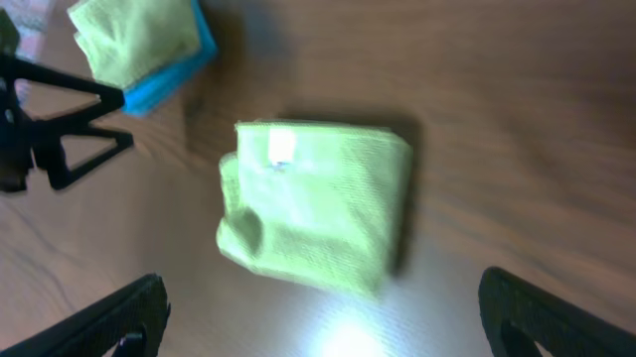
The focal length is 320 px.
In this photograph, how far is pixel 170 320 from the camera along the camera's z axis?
0.351 metres

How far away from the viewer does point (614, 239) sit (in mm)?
177

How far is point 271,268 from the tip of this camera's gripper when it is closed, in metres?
0.151

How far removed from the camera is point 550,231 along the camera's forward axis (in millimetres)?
192

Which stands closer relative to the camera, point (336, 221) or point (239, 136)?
point (336, 221)

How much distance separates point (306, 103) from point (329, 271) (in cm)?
15.5

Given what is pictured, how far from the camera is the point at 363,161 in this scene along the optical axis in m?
0.214

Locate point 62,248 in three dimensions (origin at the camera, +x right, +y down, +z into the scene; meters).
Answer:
(-0.395, 0.112, 0.498)

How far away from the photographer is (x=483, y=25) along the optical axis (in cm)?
22.7

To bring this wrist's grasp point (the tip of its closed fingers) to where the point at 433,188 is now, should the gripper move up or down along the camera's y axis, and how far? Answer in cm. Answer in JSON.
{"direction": "up", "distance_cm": 2.6}

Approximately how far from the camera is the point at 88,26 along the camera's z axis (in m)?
0.375

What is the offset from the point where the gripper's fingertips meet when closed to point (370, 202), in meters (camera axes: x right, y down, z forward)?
(0.036, -0.018, 0.116)

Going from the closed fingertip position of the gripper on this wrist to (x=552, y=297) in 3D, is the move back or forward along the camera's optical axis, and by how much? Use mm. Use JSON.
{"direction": "back", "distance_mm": 22}

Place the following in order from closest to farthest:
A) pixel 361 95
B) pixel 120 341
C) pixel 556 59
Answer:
1. pixel 120 341
2. pixel 556 59
3. pixel 361 95

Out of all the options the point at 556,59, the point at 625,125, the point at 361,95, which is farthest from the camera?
the point at 361,95

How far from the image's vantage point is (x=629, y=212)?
175 mm

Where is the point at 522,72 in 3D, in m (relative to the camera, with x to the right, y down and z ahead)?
(0.136, -0.069, 0.210)

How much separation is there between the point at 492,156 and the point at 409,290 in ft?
0.355

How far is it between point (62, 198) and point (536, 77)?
647 mm

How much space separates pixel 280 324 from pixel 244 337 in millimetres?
44

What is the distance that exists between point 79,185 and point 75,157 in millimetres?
53

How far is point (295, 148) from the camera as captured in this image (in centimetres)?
24.4

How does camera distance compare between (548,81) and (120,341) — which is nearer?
(120,341)

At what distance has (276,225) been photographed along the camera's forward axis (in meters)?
0.257

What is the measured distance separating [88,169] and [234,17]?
22.2cm

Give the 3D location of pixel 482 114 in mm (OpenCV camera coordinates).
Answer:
(115, -43, 220)

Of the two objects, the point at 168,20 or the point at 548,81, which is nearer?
the point at 548,81
